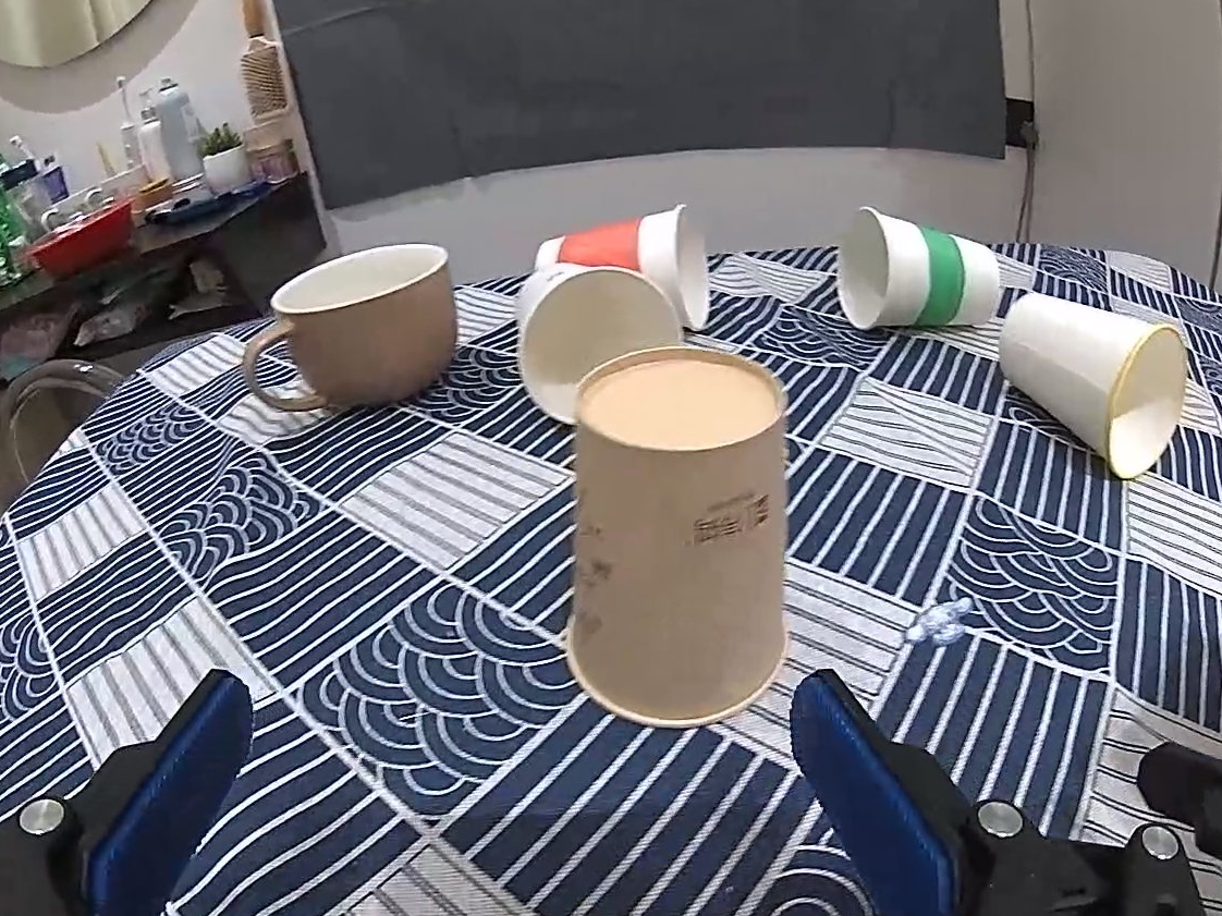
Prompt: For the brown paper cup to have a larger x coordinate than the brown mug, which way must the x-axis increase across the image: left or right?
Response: right

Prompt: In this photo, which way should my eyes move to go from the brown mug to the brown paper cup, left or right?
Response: right

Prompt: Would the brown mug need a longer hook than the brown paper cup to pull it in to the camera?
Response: yes

